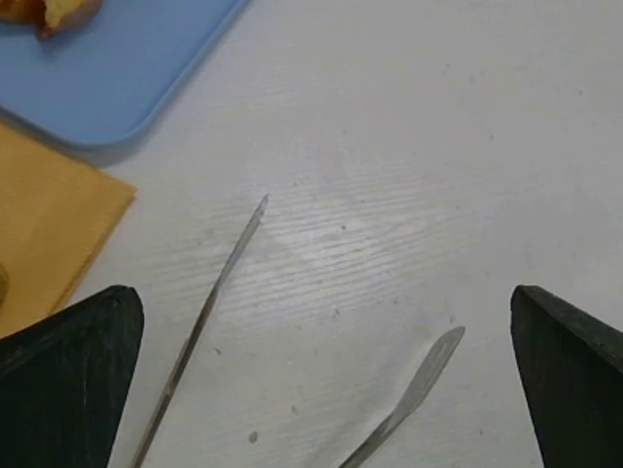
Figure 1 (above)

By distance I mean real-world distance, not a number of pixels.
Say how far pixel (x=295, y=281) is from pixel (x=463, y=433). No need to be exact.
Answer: About 5 inches
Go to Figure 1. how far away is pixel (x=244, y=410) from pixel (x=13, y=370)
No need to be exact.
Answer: About 9 inches
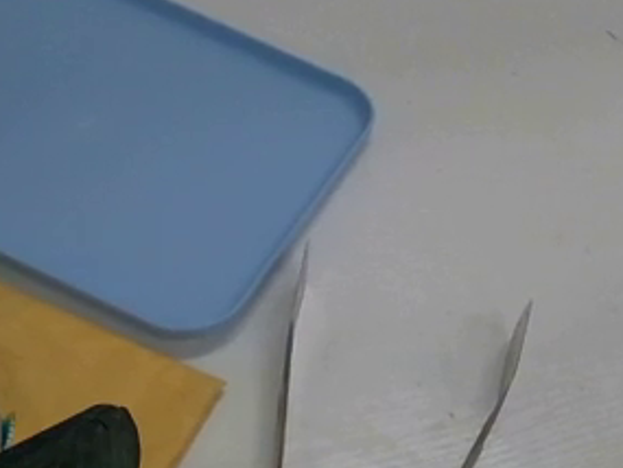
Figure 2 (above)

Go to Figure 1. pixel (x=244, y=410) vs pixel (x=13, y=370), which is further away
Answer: Pixel (x=244, y=410)
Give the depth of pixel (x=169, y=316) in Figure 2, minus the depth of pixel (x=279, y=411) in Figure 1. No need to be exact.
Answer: 6 inches
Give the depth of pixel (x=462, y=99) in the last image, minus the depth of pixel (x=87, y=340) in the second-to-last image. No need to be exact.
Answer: 18 inches
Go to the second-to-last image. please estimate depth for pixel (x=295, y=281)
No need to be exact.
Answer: About 14 inches
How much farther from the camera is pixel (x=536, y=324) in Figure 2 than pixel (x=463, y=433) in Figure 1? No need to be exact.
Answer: 6 inches
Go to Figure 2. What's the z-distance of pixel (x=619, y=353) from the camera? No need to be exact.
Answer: About 18 inches
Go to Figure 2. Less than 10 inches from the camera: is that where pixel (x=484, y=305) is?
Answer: No
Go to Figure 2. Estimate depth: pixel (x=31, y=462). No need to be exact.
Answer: About 5 inches
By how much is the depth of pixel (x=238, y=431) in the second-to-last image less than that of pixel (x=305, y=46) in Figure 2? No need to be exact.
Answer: 11 inches
